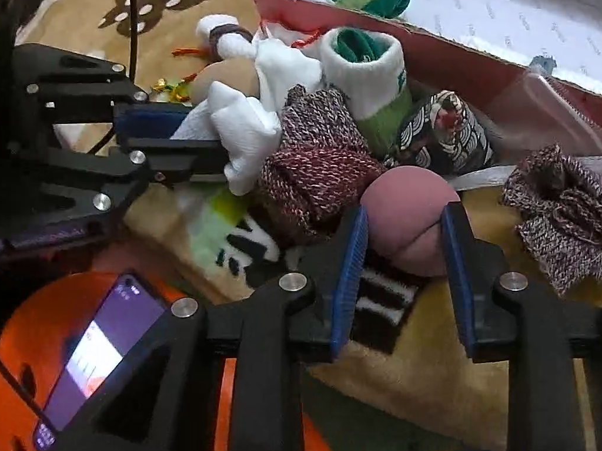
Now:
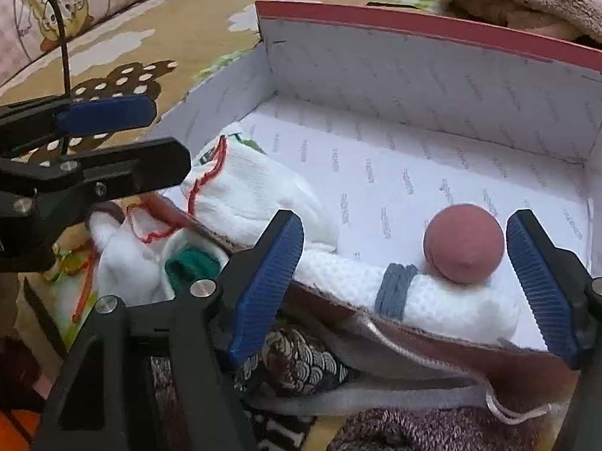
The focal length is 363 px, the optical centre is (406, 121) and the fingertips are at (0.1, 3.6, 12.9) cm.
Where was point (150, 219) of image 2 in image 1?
[286, 31]
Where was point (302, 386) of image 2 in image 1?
[459, 153]
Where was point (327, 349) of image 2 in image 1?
[480, 124]
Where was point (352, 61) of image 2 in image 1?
out of view
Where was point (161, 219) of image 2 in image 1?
[299, 30]
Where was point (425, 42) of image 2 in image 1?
out of view
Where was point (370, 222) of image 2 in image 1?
[498, 43]
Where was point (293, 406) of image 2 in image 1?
[443, 180]
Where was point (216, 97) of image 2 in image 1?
out of view
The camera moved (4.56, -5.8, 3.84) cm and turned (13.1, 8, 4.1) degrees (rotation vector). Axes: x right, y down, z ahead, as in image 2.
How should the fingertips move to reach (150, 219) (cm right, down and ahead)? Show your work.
Match in image 1: (286, 31)
Lens distortion: too large to triangulate
Depth by eye: about 17.0 cm
Right of the camera: about -15.3 cm
Down from the camera: about 5.8 cm
From the fingertips = (right, down, depth) - fingertips = (-15.3, 5.8, 17.0) - (0.1, 3.6, 12.9) = (-15.4, 2.2, 4.1) cm
Is that point where the fingertips would close? no
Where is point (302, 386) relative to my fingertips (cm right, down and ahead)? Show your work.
Match in image 1: (459, 153)
Lens distortion: too large to triangulate
Depth by eye: about 11.0 cm
Right of the camera: about -4.1 cm
Down from the camera: about 10.5 cm
From the fingertips = (right, down, depth) - fingertips = (-4.1, 10.5, 11.0) - (0.1, 3.6, 12.9) = (-4.2, 6.9, -1.9) cm
Is that point where the fingertips would close? no
